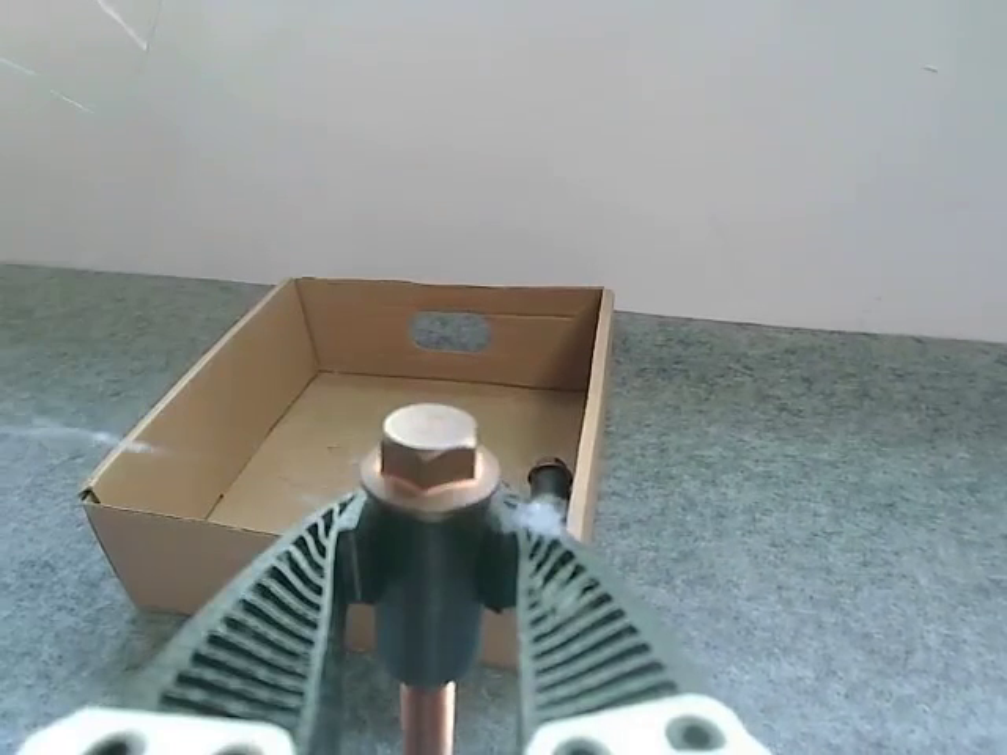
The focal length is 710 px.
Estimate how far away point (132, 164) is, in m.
0.509
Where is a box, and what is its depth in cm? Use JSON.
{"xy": [203, 423], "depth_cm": 31.6}
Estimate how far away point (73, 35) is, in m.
0.464
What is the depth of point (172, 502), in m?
0.297
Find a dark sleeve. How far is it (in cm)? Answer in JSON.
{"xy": [430, 584], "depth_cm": 10.9}
